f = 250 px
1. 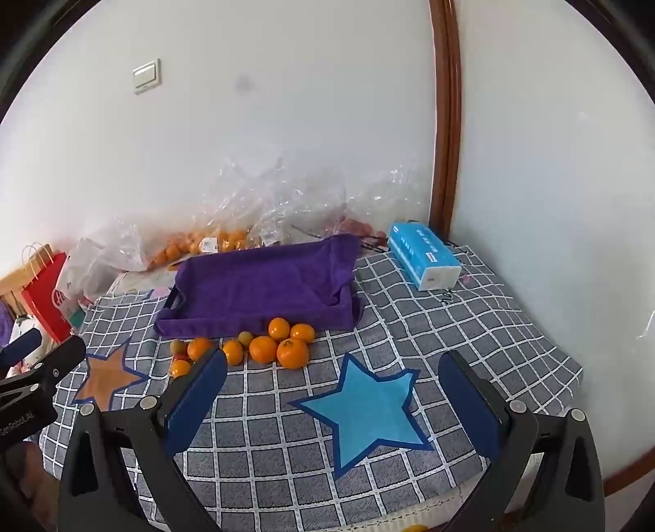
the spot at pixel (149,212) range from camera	57.2 cm.
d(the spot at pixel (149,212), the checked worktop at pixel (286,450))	70.3 cm.
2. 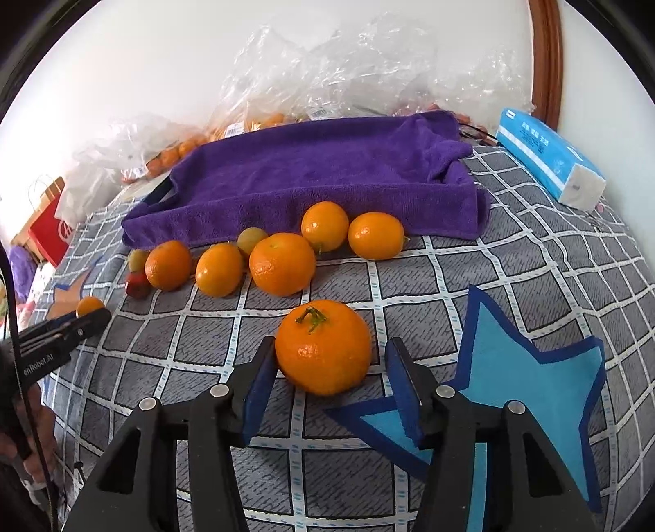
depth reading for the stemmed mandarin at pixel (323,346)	9.5 cm.
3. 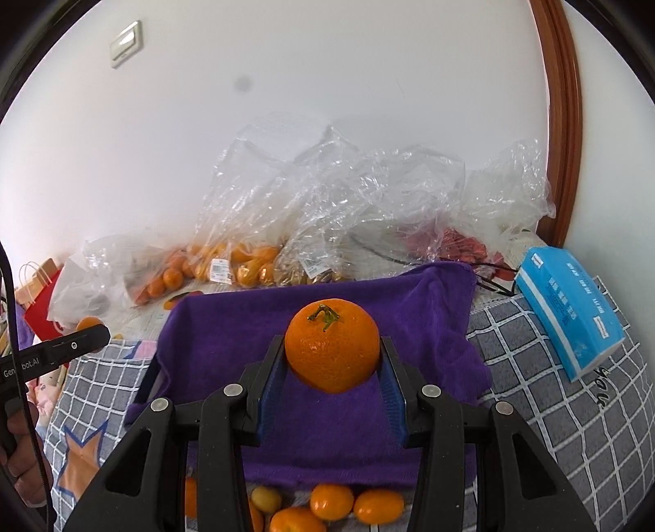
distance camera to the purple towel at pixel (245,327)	29.6 cm.
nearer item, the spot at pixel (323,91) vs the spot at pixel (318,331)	The spot at pixel (318,331).
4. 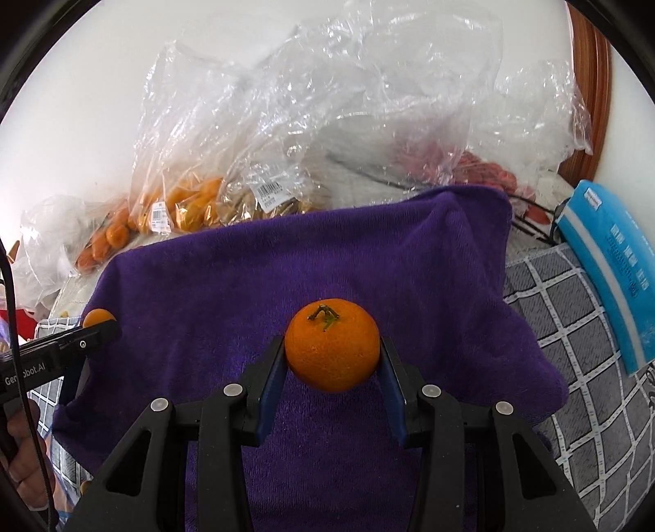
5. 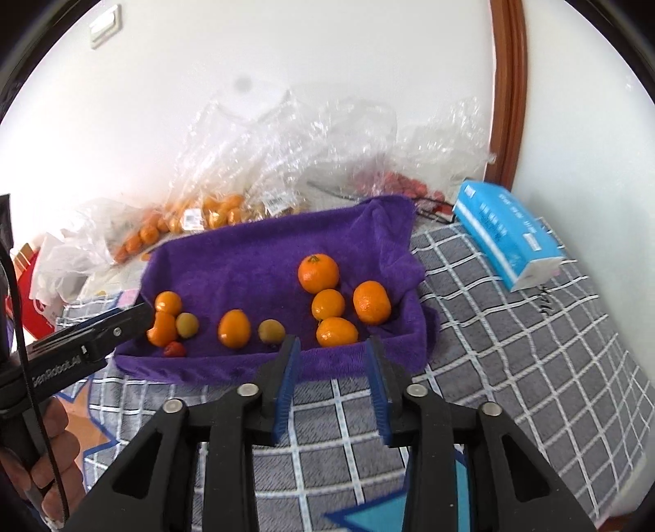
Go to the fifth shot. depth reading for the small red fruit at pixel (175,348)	21.6 cm.
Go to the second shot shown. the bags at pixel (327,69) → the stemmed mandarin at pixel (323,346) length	39.8 cm.
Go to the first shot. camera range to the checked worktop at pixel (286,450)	23.1 cm.
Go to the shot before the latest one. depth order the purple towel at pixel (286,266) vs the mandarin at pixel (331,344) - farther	The purple towel.
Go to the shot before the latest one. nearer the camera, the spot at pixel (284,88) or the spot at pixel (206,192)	The spot at pixel (284,88).
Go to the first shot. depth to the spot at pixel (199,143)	50.7 cm.
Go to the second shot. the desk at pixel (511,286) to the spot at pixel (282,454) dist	15.7 cm.
